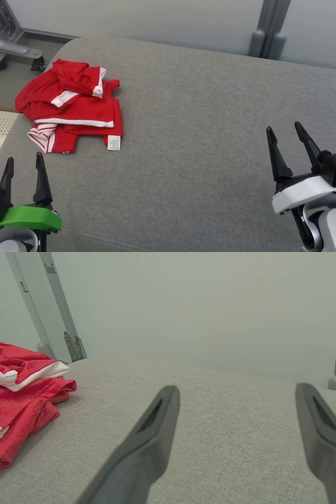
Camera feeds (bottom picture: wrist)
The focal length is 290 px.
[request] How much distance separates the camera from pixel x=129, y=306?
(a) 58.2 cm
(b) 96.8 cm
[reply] b
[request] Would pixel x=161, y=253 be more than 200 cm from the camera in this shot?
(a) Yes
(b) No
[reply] b
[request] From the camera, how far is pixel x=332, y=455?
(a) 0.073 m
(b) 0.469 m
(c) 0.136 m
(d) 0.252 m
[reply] a
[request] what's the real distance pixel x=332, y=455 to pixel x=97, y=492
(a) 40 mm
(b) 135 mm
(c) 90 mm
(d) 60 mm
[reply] d
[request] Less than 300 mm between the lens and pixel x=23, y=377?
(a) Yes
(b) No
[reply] b
